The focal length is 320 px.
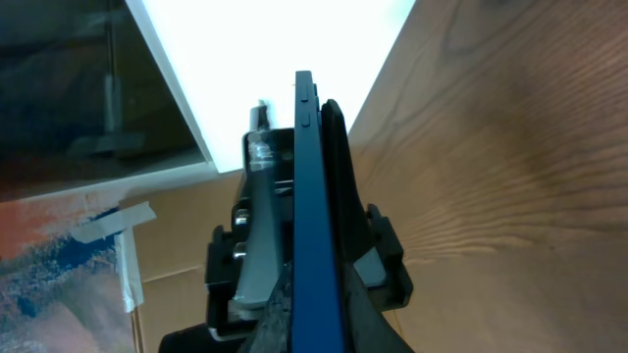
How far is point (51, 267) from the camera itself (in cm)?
75.1

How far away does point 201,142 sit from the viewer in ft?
2.224

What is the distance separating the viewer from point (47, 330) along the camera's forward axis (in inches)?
28.59

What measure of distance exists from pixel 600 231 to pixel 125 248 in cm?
87.8

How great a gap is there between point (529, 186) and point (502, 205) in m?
0.048

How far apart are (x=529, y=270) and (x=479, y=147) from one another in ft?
0.497

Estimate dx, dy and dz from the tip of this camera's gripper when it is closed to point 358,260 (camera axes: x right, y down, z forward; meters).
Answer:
(0.020, 0.001, 0.040)

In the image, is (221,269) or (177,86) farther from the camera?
(177,86)

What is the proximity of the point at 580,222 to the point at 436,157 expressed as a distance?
0.710 feet

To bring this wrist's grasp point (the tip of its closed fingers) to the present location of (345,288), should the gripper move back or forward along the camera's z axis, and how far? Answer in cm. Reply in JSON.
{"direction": "back", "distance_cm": 2.1}

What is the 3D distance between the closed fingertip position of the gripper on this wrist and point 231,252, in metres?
0.089

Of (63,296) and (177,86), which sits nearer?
(177,86)

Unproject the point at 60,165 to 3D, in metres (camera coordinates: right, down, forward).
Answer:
(-0.643, -0.025, 0.809)

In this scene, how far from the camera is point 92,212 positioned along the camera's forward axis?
0.791 m

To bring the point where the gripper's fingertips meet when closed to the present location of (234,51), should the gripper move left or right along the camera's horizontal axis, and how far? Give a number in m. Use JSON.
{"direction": "left", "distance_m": 0.109}

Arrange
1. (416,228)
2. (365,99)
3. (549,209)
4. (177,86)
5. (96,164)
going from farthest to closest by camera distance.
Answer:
1. (96,164)
2. (365,99)
3. (416,228)
4. (177,86)
5. (549,209)

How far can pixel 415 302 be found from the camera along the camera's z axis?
65.8cm

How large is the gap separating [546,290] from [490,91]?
22.6cm

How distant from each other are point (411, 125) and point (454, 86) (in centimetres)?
12.5

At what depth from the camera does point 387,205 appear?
0.699 metres

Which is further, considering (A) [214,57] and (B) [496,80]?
(A) [214,57]

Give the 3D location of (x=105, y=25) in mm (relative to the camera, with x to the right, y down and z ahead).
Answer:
(-572, -415, 877)

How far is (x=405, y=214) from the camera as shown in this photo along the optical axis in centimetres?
62.0

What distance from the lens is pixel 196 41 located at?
1.370 ft

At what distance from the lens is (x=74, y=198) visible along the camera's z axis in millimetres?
795

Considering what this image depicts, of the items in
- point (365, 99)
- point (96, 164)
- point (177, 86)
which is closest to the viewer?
point (177, 86)

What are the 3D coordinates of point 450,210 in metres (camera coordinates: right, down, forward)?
(0.211, 0.054, 0.479)
